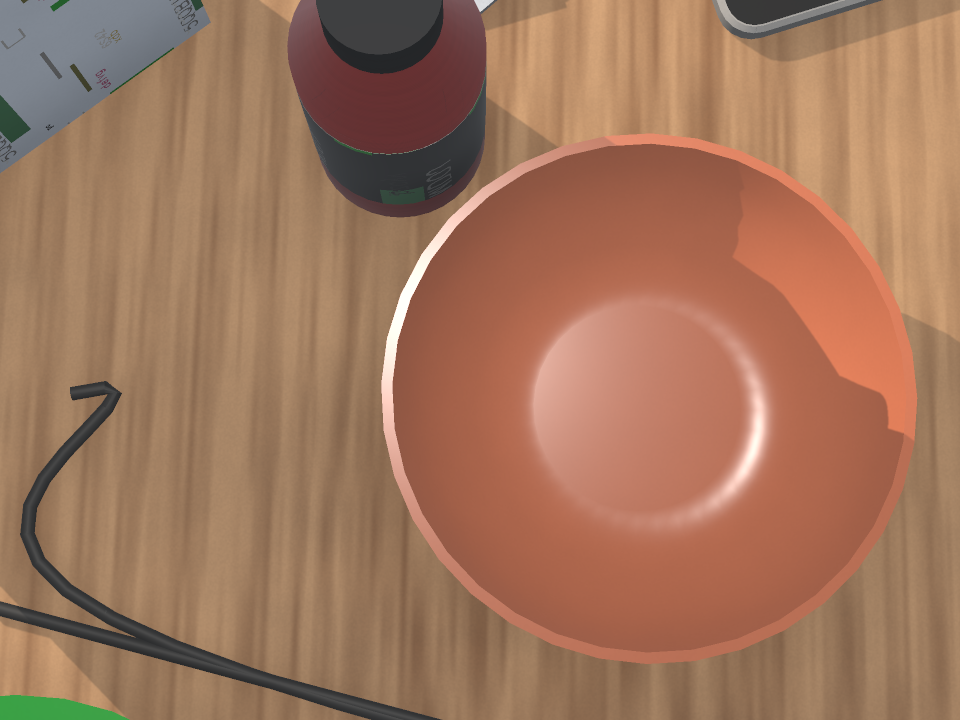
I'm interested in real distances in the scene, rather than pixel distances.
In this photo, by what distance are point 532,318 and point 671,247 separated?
0.046 metres

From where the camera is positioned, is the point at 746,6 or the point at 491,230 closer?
the point at 491,230

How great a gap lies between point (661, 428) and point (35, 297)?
19.0 centimetres

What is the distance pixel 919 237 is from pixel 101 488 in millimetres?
255

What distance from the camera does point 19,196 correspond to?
0.471 meters

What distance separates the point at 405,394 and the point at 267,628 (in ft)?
0.267

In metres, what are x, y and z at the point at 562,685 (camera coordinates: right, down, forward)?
(0.024, 0.094, 0.447)

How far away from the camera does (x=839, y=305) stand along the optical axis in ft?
1.451

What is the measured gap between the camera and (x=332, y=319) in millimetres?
465

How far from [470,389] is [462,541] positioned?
0.156 feet

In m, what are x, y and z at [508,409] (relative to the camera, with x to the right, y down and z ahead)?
(0.008, 0.015, 0.456)

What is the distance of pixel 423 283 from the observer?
0.431 m

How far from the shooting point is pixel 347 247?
1.536 ft

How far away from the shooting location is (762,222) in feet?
1.465

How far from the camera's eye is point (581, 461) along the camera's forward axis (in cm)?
45.4

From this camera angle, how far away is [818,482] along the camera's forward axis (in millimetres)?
442

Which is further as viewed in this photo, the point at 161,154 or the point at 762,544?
the point at 161,154

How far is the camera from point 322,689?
443mm

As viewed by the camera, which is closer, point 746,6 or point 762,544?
point 762,544

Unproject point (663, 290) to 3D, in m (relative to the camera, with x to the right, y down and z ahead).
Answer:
(0.055, -0.021, 0.462)

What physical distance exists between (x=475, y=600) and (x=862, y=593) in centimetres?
11.2
